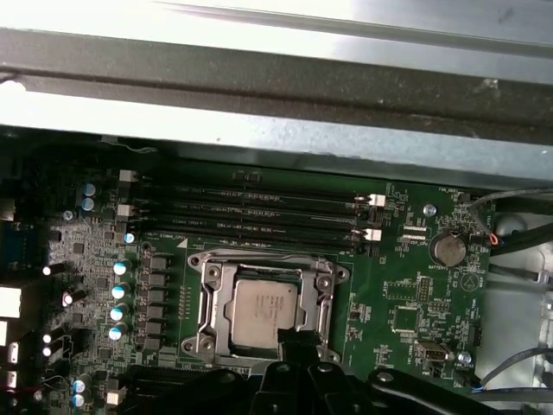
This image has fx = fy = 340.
Q: Looking at this photo, what's the depth of the surface at (319, 168), in inches? A rough figure will do.
A: 8
Q: Depth estimate for the surface at (440, 26), please. Give it in inches. A rough figure will do.
A: 9
Q: Estimate, in the real 3D scene, the distance from the surface at (523, 169) to the surface at (399, 248). Give it in inches. A rough figure will do.
A: 6
Q: Estimate depth: the surface at (338, 327). Give it in inches. A rough figure will do.
A: 9
Q: Depth of the surface at (399, 248) from the viewer, in inches? A rough figure will do.
A: 9
Q: the surface at (23, 315) vs the surface at (523, 169), which is further away
A: surface at (23, 315)
Q: At what distance from the camera does the surface at (526, 260) appear, in inches? A rough figure will do.
A: 9
